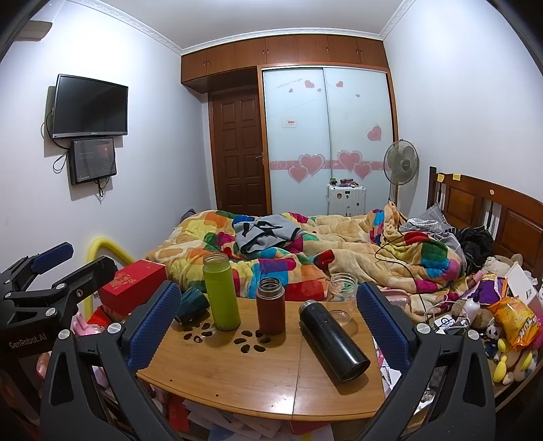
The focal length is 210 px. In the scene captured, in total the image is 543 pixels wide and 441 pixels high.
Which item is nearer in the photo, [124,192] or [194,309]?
[194,309]

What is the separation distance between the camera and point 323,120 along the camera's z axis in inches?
82.16

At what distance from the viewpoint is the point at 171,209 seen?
2.19 metres

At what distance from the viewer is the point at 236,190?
316.1 cm

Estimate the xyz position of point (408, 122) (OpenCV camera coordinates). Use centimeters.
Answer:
(147.9, -107.2, 162.4)

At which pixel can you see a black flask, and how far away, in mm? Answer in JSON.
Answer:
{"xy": [331, 341], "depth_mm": 330}

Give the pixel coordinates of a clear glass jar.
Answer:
(343, 290)

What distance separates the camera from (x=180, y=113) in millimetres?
2236

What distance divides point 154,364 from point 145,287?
39.8 centimetres

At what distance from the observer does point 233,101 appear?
2.73 metres

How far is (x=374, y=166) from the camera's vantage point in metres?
2.13

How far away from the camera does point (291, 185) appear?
2.40 m

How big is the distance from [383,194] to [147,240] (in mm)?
2593

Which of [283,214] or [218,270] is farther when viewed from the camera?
[283,214]

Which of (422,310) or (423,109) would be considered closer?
(422,310)

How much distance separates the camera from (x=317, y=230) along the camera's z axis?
126.3 centimetres

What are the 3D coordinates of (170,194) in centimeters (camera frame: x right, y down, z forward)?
(-108.4, -34.7, 215.3)

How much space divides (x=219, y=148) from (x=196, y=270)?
2637mm

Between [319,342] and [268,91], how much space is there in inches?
97.74
